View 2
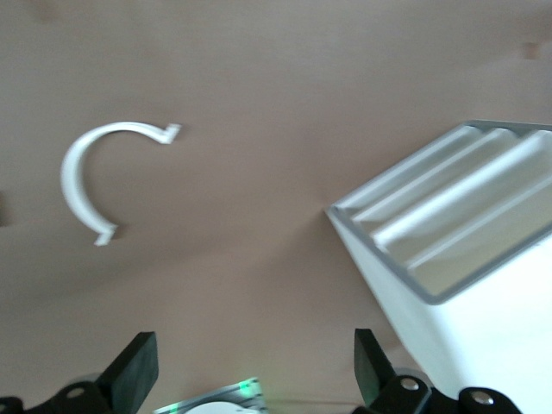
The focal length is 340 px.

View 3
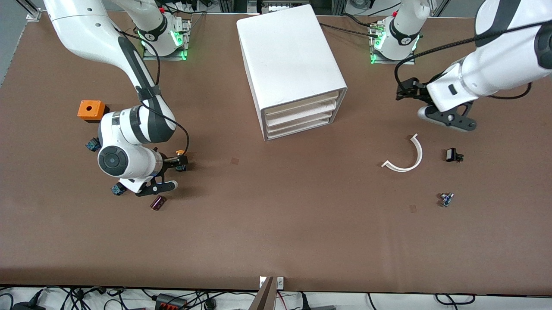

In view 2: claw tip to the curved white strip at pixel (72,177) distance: 393 mm
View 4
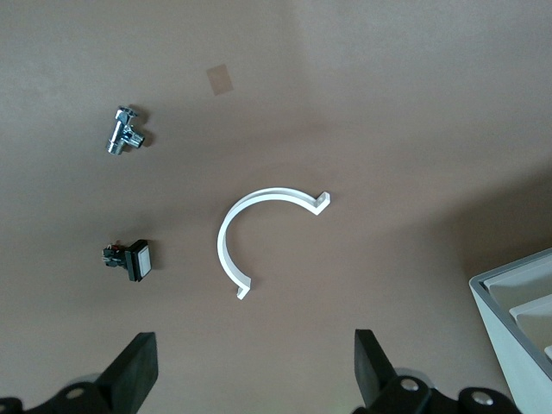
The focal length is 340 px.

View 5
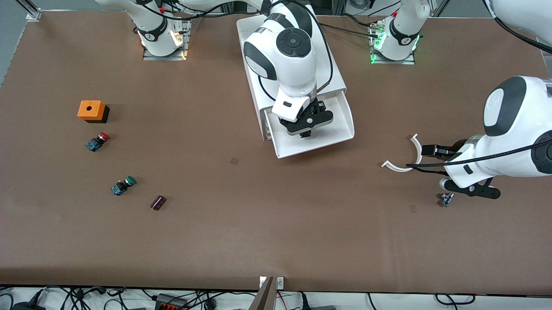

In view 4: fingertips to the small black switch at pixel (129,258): 337 mm
